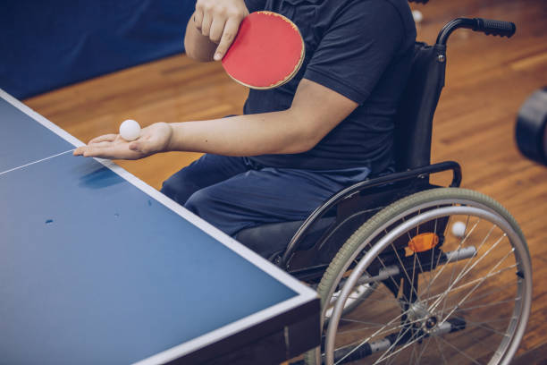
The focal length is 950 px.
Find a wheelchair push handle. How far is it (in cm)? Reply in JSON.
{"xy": [477, 27], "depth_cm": 198.5}
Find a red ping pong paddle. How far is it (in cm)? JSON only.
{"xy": [265, 51], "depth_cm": 184.6}
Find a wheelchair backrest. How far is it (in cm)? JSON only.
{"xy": [419, 106], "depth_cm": 199.6}
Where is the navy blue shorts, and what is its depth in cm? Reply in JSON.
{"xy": [253, 191], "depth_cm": 200.3}
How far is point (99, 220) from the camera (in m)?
1.77
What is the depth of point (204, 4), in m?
1.91
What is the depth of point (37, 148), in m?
2.07
